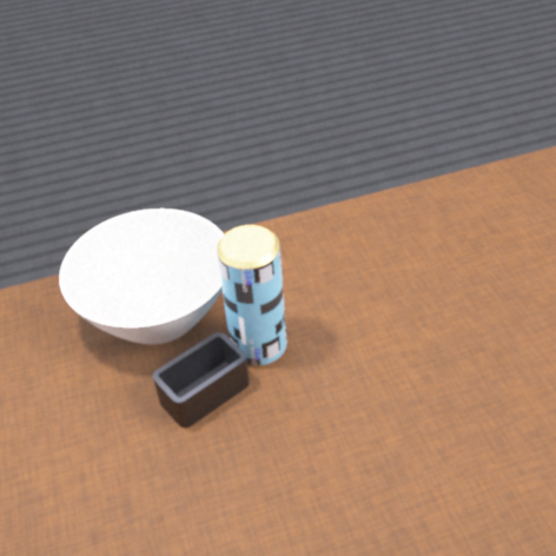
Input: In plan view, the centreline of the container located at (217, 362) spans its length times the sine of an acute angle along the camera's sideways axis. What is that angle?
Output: 53°.
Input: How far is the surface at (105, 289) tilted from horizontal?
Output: 57°.
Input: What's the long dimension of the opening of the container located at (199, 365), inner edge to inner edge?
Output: 7 centimetres.
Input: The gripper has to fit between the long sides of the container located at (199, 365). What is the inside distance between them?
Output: 3 centimetres.
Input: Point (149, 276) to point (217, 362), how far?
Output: 14 centimetres.
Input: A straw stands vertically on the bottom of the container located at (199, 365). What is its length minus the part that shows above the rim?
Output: 3 centimetres.
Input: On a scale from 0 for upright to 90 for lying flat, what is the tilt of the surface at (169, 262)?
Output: 34°.
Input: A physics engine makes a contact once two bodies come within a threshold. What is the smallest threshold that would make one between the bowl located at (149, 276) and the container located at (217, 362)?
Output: 2 centimetres.
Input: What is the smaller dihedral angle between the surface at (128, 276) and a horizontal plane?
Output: 55°.
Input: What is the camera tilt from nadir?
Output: 46°.
